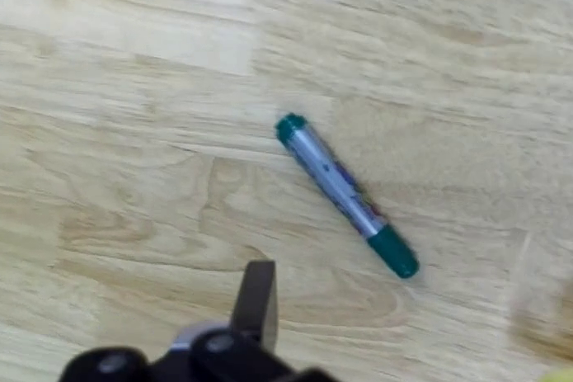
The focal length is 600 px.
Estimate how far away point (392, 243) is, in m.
0.350
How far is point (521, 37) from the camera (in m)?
0.329
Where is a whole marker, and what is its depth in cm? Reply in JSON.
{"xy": [339, 193], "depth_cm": 34.6}
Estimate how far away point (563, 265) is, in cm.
35.0
